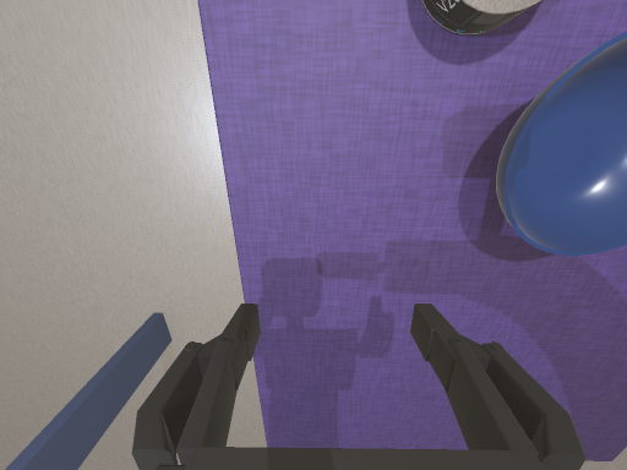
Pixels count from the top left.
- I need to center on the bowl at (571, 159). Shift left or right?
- Right.
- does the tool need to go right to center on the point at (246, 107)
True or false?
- False.
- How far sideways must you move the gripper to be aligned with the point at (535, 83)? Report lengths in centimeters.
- Right 14.3 cm.
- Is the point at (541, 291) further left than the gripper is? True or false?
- False.
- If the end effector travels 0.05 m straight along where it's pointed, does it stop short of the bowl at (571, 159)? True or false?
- True.
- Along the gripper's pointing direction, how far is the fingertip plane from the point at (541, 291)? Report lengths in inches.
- 3.4 in.
